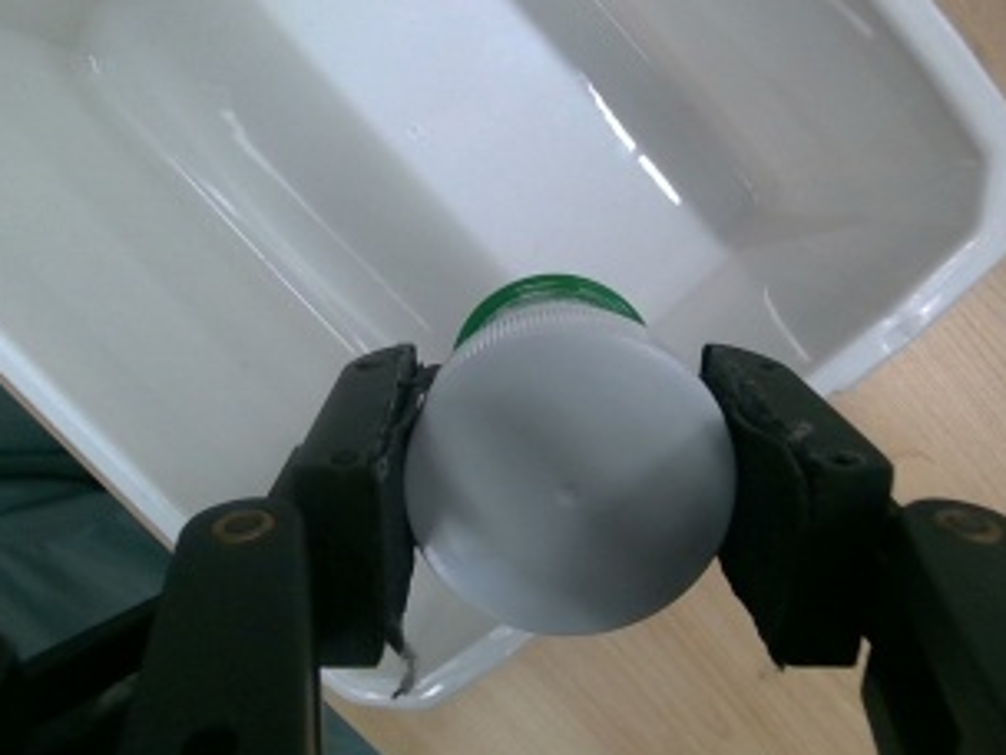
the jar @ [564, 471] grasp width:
3.9 cm
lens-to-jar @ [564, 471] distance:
8.4 cm
